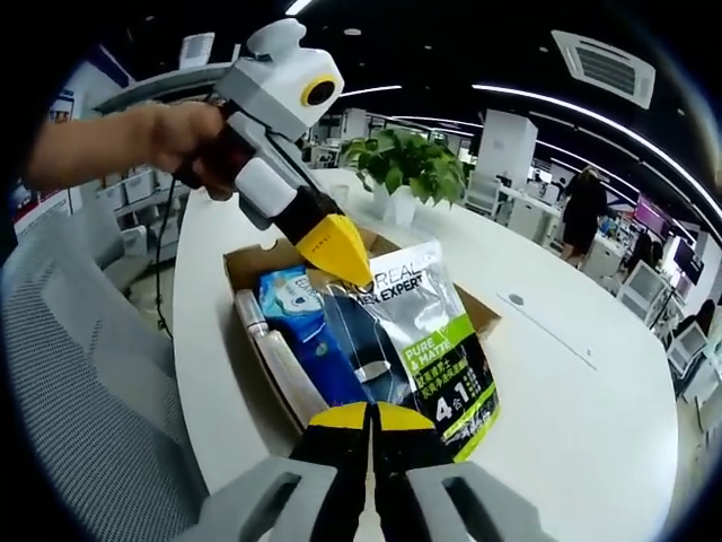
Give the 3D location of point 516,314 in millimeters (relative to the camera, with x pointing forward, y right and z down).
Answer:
(413, 291, 49)

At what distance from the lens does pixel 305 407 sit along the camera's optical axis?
169mm

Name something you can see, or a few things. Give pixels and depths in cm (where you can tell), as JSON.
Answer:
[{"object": "grey mesh chair", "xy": [79, 383]}, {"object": "potted plant", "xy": [405, 169], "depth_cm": 59.0}, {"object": "pale bottle", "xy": [276, 367], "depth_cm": 19.6}, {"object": "soft foil pouch", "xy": [423, 340], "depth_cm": 14.8}]

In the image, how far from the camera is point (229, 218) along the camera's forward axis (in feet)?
2.167

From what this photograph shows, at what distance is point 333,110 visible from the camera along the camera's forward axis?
519.6cm

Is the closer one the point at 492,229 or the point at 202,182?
the point at 202,182

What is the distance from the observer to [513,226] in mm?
2645

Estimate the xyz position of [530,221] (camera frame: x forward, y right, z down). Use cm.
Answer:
(244.9, 203.6, -86.9)

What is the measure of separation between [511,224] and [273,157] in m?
3.284

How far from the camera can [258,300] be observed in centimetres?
33.4

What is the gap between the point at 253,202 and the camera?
0.353 feet

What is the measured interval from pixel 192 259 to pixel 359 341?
528 millimetres

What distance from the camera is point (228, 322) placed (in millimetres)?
315

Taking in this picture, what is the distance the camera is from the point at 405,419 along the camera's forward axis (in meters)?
0.087

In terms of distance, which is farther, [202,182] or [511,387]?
[511,387]

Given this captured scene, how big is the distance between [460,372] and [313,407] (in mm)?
116

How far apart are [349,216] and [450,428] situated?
70.1cm

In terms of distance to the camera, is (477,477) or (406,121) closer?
(477,477)
